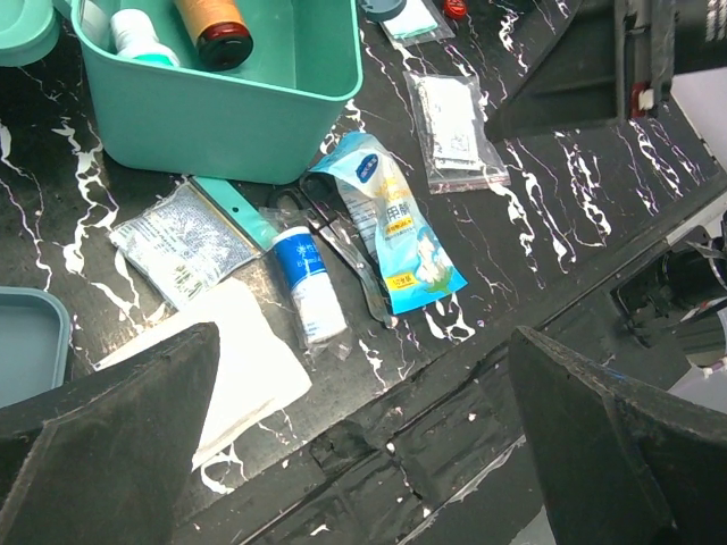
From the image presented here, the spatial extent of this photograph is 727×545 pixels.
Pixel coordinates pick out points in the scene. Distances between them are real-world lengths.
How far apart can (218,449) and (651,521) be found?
0.29 metres

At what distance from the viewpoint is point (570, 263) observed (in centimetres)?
49.9

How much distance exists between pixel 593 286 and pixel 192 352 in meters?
0.47

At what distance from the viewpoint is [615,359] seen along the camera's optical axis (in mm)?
483

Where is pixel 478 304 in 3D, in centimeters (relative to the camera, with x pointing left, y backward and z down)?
(-10.3, -43.9, 2.9)

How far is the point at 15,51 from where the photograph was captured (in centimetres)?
24.2

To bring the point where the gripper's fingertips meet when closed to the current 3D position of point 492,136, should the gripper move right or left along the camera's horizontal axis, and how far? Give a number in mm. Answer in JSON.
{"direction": "right", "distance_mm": 81}

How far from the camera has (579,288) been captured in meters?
0.50

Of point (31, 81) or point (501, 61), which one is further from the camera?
point (501, 61)

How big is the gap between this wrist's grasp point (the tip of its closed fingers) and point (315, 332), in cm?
20.4

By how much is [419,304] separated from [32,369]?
0.26 m

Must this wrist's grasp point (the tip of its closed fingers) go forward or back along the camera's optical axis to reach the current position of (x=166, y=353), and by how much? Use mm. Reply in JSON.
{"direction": "back", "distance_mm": 35}

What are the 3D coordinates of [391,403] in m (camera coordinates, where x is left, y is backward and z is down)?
(-0.022, -0.383, 0.102)

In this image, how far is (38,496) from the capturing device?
69 millimetres

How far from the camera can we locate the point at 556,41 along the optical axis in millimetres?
268

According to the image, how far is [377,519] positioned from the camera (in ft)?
1.15

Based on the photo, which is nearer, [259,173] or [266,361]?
[266,361]

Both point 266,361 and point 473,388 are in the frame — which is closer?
point 266,361

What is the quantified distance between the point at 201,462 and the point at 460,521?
19.8 centimetres

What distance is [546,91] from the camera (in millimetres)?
281

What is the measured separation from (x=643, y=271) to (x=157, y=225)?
482mm

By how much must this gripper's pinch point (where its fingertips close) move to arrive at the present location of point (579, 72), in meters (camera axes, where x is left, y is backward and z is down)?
(-0.120, -0.120, -0.130)

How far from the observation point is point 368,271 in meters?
0.40

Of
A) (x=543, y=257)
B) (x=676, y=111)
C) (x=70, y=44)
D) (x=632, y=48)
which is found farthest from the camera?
(x=676, y=111)

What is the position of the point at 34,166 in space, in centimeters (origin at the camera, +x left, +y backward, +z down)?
(22.2, -33.2, -7.2)

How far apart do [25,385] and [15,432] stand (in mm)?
274

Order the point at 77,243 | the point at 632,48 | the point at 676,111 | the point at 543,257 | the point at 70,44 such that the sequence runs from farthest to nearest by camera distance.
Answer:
the point at 676,111 > the point at 543,257 > the point at 70,44 > the point at 77,243 > the point at 632,48
